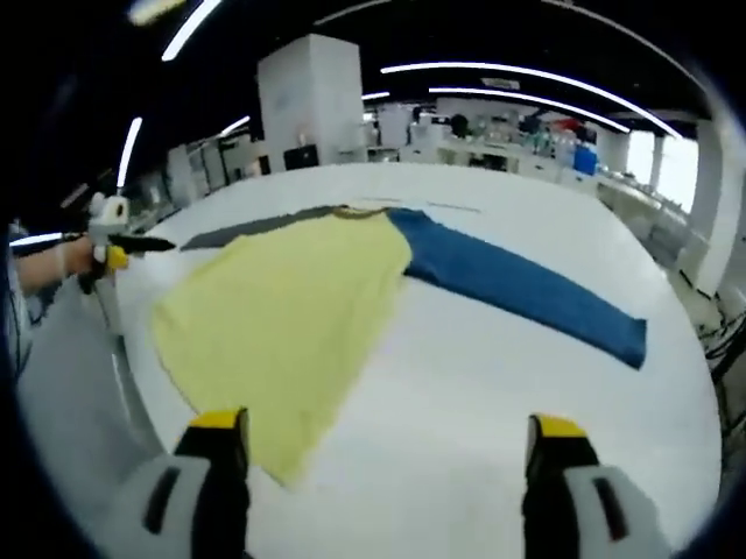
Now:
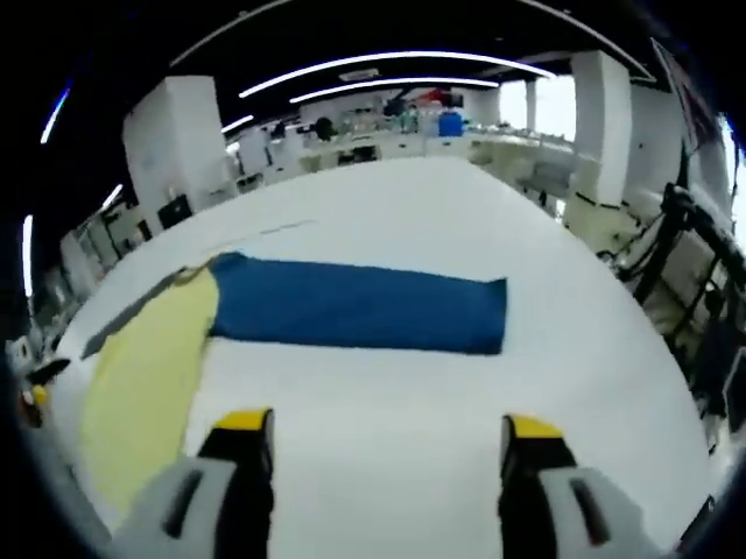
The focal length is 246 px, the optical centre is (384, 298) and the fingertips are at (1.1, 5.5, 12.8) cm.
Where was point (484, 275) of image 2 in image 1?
[630, 311]
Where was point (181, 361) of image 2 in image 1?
[354, 287]
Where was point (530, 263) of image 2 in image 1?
[660, 315]
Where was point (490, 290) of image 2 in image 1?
[634, 323]
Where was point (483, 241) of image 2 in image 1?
[627, 284]
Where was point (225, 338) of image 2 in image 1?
[422, 281]
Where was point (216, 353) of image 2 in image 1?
[408, 291]
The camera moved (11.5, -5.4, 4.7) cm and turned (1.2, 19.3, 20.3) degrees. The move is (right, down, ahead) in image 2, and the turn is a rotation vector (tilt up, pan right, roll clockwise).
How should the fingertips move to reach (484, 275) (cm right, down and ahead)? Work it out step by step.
In image 1: (630, 311)
Lens distortion: too large to triangulate
Depth by eye ≈ 24.6 cm
Right of the camera ≈ 10.6 cm
Down from the camera ≈ -2.5 cm
Offset = (right, down, depth) - fingertips = (10.6, -2.5, 24.6) - (1.1, 5.5, 12.8) = (9.5, -8.0, 11.8) cm
Between the fingers? no
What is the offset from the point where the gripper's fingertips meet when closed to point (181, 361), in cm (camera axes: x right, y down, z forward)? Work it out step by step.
In image 1: (354, 287)
Lens distortion: too large to triangulate
Depth by eye ≈ 18.5 cm
Right of the camera ≈ -21.2 cm
Down from the camera ≈ 6.5 cm
Offset = (right, down, depth) - fingertips = (-21.2, 6.5, 18.5) - (1.1, 5.5, 12.8) = (-22.3, 1.0, 5.7) cm
Between the fingers? no
